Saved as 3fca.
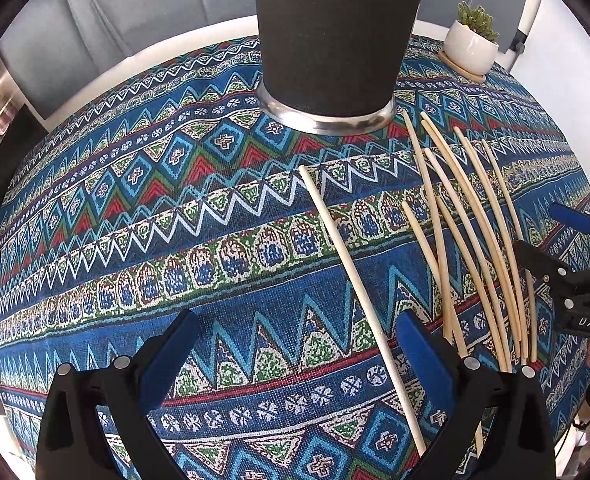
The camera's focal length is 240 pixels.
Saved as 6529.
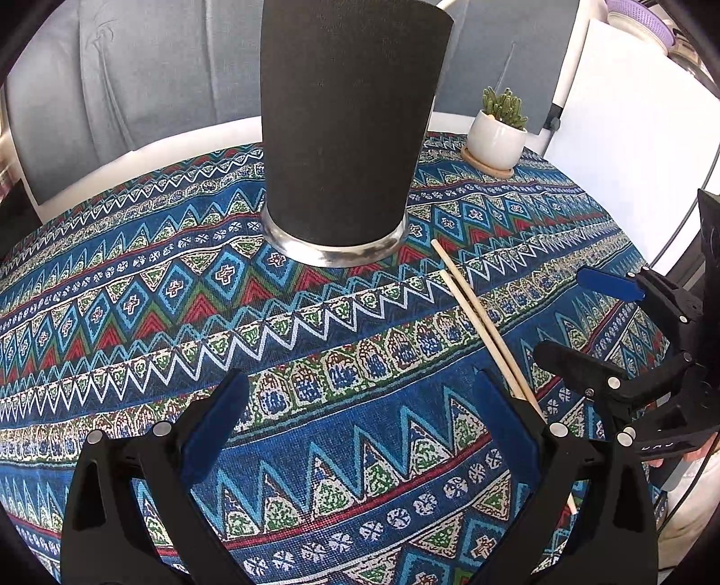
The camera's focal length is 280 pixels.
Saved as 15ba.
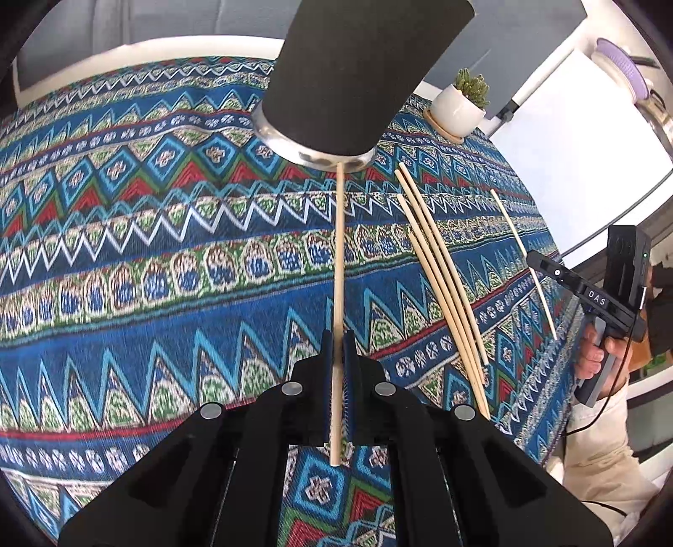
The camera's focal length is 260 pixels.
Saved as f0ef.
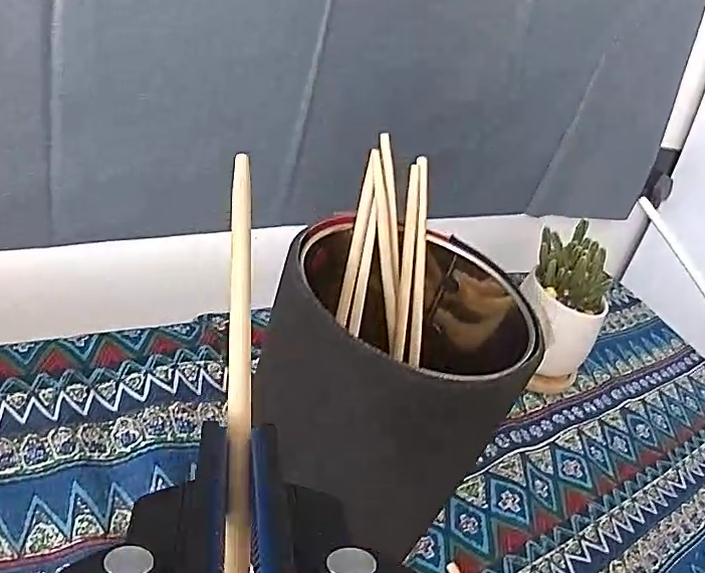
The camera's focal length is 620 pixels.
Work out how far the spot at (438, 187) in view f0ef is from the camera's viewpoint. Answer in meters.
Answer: 0.619 m.
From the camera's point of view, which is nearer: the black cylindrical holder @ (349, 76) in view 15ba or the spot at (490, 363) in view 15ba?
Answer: The black cylindrical holder @ (349, 76) in view 15ba.
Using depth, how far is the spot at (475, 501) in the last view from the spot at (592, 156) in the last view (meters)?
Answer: 0.517 m.
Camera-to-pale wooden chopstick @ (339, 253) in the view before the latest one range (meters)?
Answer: 0.141 m.
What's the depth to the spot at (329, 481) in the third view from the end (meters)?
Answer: 0.104 m.
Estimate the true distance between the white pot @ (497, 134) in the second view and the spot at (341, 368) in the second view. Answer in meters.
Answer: 0.326 m.
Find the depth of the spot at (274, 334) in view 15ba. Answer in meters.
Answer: 0.122 m.
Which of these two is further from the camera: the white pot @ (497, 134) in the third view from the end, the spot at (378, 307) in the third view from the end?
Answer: The white pot @ (497, 134) in the third view from the end.
